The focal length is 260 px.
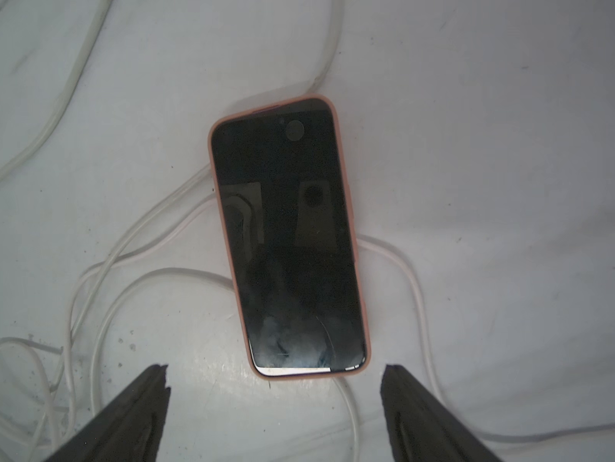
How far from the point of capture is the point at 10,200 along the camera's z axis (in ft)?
0.547

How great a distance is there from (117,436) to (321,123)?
141 millimetres

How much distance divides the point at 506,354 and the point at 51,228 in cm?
31.0

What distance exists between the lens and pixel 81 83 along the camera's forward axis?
0.514ft

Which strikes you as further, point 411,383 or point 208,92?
point 208,92

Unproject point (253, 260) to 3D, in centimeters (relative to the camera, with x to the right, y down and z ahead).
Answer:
(-3.3, 1.6, 15.0)

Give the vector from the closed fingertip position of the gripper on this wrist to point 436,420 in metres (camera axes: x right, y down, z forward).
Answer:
(0.045, -0.005, -0.022)

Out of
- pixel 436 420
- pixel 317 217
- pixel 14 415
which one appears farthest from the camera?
pixel 14 415

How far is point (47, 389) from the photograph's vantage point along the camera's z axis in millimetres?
182

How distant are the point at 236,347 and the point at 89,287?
116 millimetres

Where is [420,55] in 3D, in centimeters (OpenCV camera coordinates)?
(6.0, -8.9, 14.9)

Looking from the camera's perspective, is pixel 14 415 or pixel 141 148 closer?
pixel 141 148

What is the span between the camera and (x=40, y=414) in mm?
185

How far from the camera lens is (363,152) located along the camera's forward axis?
155 mm

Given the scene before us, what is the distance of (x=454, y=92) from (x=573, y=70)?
54 millimetres

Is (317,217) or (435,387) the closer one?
(317,217)

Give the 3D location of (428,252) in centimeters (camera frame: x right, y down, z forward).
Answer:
(6.8, 1.2, 16.0)

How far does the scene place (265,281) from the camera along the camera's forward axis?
0.494 ft

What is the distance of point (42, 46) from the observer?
0.509ft

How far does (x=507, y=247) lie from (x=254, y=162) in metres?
0.148

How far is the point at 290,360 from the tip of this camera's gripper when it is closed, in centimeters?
6.5

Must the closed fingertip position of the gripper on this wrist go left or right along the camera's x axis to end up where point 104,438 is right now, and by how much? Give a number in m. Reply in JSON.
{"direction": "left", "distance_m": 0.038}

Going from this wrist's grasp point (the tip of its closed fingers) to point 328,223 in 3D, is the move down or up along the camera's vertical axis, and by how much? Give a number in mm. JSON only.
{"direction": "up", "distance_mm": 54}

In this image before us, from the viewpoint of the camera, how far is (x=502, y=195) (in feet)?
0.510

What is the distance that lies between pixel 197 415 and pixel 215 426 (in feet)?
0.049

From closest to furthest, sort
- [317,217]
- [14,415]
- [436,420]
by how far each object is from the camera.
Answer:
[436,420], [317,217], [14,415]

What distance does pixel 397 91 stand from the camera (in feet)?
0.495
